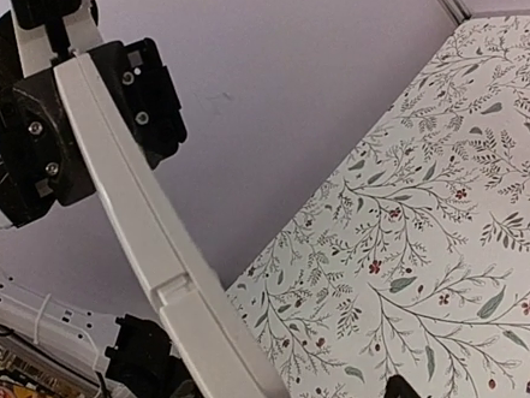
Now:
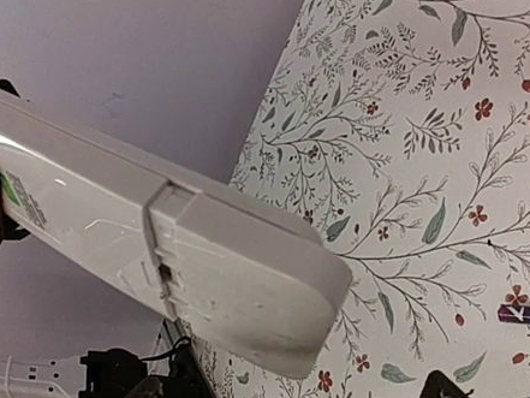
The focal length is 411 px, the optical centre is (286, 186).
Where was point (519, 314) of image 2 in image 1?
out of view
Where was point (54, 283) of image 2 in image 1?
[101, 240]
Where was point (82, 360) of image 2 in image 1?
[118, 320]
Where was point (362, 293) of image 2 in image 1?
[410, 343]
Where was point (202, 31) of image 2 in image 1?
[320, 69]
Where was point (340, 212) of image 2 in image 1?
[408, 271]
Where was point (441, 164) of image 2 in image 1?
[510, 258]
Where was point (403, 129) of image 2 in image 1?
[484, 220]
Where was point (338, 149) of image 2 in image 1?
[420, 218]
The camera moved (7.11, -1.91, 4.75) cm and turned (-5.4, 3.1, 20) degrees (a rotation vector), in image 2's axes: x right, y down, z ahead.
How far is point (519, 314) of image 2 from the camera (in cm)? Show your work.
Match in image 1: out of view, so can't triangulate
Depth: about 19.6 cm
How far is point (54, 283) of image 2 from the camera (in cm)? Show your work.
Match in image 1: (101, 240)
Lens distortion: too large to triangulate
Depth: about 57.3 cm
